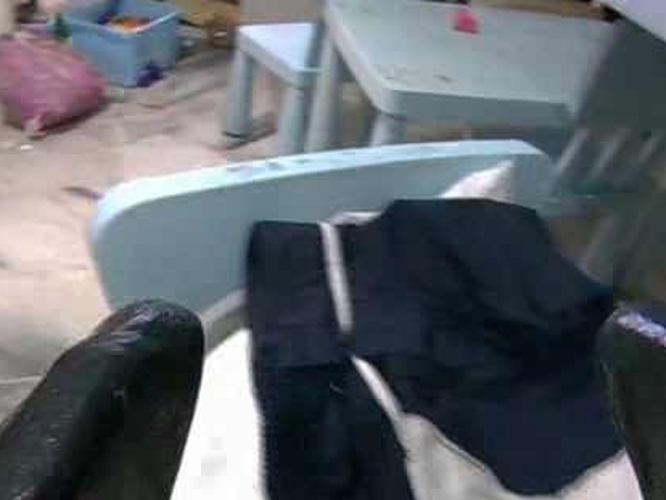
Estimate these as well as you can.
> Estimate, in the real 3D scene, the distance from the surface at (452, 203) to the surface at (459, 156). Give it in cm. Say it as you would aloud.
Six centimetres.
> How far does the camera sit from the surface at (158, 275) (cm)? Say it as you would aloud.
Thirty-eight centimetres.
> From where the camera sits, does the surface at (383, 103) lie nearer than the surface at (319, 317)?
Nope.
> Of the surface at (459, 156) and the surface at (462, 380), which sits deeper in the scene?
The surface at (459, 156).
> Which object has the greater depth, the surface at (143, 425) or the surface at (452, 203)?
The surface at (452, 203).
